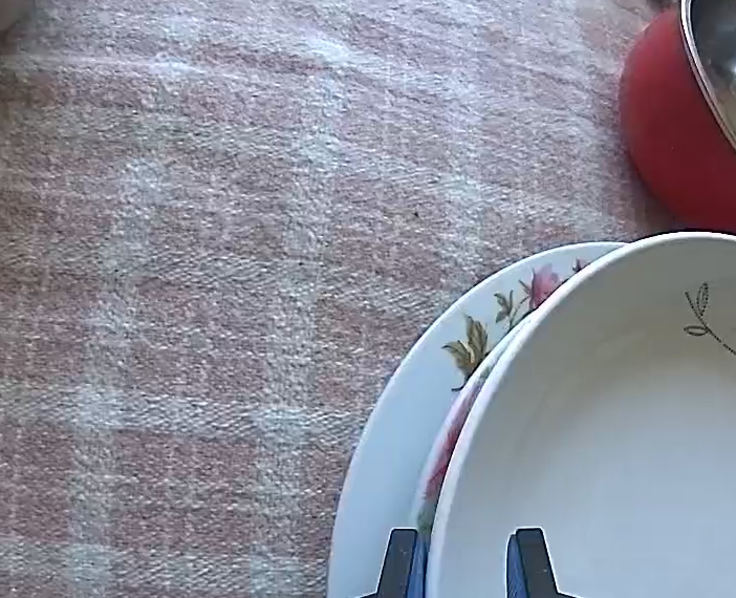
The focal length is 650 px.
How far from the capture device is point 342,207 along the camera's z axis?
0.187m

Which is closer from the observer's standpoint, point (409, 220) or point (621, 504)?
point (621, 504)

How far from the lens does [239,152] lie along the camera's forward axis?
0.183 meters

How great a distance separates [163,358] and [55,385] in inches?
1.19

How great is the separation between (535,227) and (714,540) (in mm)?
116

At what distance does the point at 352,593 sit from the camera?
5.14 inches

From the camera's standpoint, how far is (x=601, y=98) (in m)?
0.238

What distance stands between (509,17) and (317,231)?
12.8 centimetres

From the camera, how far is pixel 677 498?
0.164 metres

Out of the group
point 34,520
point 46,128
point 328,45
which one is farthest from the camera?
point 328,45

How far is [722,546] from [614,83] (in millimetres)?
185

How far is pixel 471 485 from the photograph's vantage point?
5.22 inches

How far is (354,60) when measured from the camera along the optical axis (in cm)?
20.6

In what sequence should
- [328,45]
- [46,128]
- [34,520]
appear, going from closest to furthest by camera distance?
1. [34,520]
2. [46,128]
3. [328,45]

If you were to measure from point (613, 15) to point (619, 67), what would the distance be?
0.034 m

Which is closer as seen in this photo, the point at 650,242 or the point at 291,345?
the point at 650,242

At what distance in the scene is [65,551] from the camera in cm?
14.2

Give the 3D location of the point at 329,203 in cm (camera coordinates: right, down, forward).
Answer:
(-1.1, -2.8, 18.6)

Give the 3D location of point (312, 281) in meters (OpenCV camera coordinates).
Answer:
(-0.015, -0.005, 0.179)

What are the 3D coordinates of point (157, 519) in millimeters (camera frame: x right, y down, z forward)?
(-55, 54, 151)

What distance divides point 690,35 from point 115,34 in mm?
183

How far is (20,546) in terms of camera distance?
0.455ft
